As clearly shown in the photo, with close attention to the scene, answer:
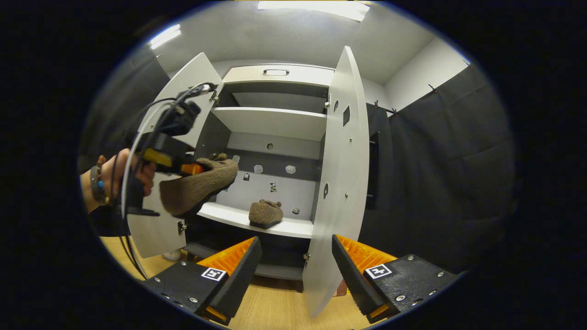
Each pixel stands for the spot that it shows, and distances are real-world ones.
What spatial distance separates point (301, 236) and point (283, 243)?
0.30 meters

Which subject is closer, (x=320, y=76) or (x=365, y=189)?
(x=365, y=189)

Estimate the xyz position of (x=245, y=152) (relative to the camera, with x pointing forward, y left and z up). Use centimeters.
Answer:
(74.9, 26.2, 9.9)

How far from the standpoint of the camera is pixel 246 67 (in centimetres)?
51.7

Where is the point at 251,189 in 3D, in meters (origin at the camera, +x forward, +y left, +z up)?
(0.723, 0.218, -0.124)

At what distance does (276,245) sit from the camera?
63.3 centimetres

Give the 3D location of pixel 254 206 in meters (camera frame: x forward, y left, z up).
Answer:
(0.430, 0.123, -0.135)

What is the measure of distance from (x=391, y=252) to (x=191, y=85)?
1.38 metres

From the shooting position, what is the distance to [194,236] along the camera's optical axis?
0.46m

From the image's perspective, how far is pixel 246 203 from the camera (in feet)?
2.33

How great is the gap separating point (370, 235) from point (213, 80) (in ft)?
4.07

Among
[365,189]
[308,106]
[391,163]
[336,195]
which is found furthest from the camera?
[391,163]

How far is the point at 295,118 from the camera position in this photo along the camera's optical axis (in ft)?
1.76

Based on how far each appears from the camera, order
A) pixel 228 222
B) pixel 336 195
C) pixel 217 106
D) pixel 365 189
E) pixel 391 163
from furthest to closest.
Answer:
pixel 391 163 > pixel 217 106 > pixel 228 222 > pixel 336 195 > pixel 365 189

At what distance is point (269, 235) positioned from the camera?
0.65m

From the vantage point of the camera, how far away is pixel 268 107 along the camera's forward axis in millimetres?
722

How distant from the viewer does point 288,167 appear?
75.1 centimetres

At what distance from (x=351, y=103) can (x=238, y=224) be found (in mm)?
485

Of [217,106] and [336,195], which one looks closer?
[336,195]

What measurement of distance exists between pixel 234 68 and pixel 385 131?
1.10 meters

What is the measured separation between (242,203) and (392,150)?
1076 mm

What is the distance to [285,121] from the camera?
0.57 metres

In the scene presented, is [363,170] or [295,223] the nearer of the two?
[363,170]
